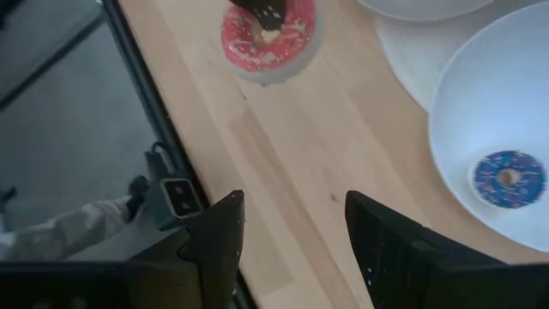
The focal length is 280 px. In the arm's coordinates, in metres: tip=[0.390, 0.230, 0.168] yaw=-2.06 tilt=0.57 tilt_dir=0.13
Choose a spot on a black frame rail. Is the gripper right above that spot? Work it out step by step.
Black frame rail: pixel (141, 95)
Where the gripper would land: (346, 188)
Error right in the image: about -0.251 m
Error up in the image: about 0.114 m
Image right, in the arm's axes = (cos(yaw), sin(yaw)) = (cos(-2.06), sin(-2.06)) = (-0.470, -0.883)
Image up, in the arm's axes = (-sin(yaw), cos(yaw)) = (0.883, -0.470)
Move = error right * image right + error up * image up = -0.251 * (-0.470, -0.883) + 0.114 * (0.883, -0.470) = (0.219, 0.168) m
New position = tip + move = (0.390, 0.230) + (0.219, 0.168) = (0.609, 0.398) m
Length of the move = sqrt(0.219^2 + 0.168^2) = 0.276 m
Lined up (within 0.02 m)? 0.276 >= 0.02, so no
